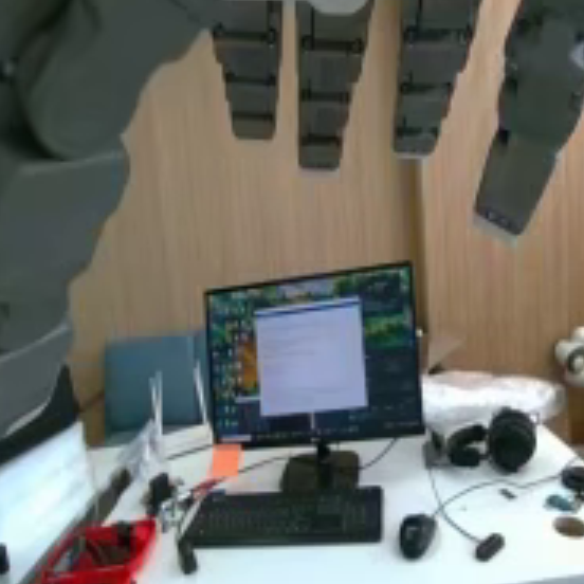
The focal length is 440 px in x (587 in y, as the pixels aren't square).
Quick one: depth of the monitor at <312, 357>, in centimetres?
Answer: Approx. 109.9 cm.
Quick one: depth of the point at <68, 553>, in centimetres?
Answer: Approx. 97.0 cm.
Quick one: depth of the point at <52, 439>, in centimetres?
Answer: Approx. 122.6 cm.
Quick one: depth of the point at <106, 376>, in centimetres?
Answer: Approx. 263.8 cm.
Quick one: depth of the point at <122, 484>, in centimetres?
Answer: Approx. 129.3 cm.
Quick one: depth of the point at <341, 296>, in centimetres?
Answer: Approx. 108.6 cm.
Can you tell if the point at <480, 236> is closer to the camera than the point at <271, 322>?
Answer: No.
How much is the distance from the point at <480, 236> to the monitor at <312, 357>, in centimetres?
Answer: Approx. 174.3 cm.
